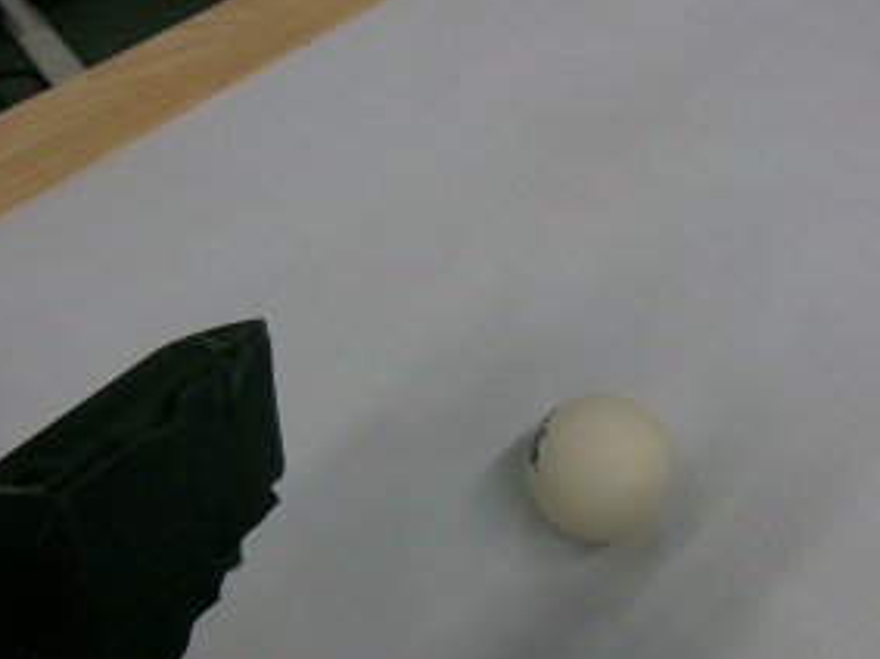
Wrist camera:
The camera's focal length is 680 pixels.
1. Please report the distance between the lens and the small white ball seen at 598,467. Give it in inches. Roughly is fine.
About 7 in.
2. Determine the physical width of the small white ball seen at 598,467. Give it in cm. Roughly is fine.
About 4 cm.
